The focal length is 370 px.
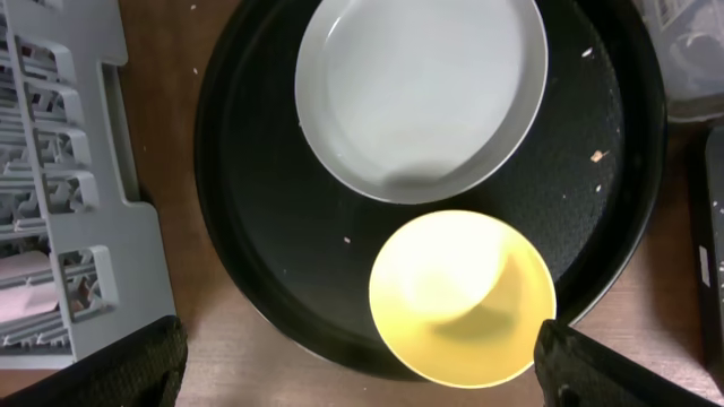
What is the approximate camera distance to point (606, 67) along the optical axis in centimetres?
24.1

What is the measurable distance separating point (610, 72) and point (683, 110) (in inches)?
1.86

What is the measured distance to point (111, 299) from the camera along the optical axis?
34.0 centimetres

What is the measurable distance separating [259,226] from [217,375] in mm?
174

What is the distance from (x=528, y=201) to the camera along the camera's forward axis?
0.266 meters

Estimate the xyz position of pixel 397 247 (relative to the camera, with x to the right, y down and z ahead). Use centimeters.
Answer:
(2.8, 3.3, 26.8)

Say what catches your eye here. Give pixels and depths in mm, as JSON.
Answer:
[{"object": "pale plate", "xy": [421, 96], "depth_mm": 285}, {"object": "pink cup", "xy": [27, 299], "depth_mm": 395}, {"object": "yellow bowl", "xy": [463, 296], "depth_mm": 271}]

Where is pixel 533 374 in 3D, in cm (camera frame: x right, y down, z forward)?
(13.3, 13.1, 27.7)

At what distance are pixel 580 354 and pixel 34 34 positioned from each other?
0.442 metres

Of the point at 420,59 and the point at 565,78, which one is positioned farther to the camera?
the point at 420,59

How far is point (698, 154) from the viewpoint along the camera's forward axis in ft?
0.727

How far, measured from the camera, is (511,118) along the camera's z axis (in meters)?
0.262

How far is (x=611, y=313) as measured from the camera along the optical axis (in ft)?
0.837

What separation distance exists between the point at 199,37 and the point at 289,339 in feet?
1.011

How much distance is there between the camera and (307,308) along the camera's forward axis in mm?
338

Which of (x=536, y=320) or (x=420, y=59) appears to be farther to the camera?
(x=420, y=59)

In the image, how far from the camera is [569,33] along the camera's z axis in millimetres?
247
